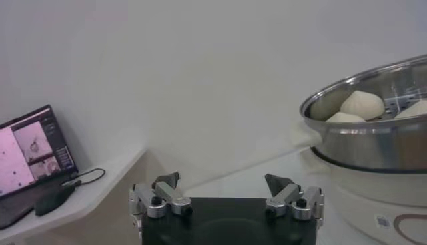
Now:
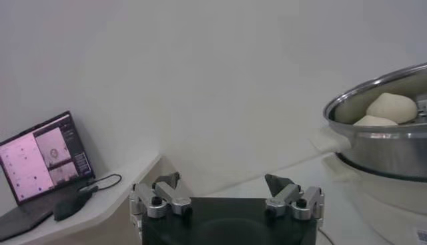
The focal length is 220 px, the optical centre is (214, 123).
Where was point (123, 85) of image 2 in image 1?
[106, 79]
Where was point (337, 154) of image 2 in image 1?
[311, 148]
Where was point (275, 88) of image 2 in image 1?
[258, 84]
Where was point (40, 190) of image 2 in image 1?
[20, 185]
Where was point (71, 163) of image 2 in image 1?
[53, 158]
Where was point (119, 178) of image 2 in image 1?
[102, 172]
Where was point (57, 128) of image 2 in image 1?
[37, 122]
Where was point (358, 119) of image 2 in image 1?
[330, 116]
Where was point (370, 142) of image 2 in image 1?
[340, 137]
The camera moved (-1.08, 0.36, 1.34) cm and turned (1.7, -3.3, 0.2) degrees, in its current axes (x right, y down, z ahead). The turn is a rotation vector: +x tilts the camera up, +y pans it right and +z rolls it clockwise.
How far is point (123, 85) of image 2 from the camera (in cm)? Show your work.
In image 1: (106, 79)
Lens distortion: small
With the camera's turn undone = (106, 79) rotated by (-1.7, 3.3, -0.2) degrees = (122, 87)
Shift in y = 87 - 85 = 2 px, too small to triangulate
Depth by eye ≈ 74.2 cm
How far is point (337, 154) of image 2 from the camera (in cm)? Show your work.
In image 1: (311, 148)
Lens distortion: small
With the camera's turn undone = (311, 148) rotated by (-1.7, 3.3, -0.2) degrees = (327, 155)
Shift in x = 327 - 337 = -10 px
Pixels from centre = 327 - 214 = 113 px
Depth = (focal length × move right - pixels from centre × move ahead) / shift = (220 × (-1.08) - 113 × 1.34) / (-10) = (-237.6 - 151.42) / (-10) = -389.02 / (-10) = 38.9 cm
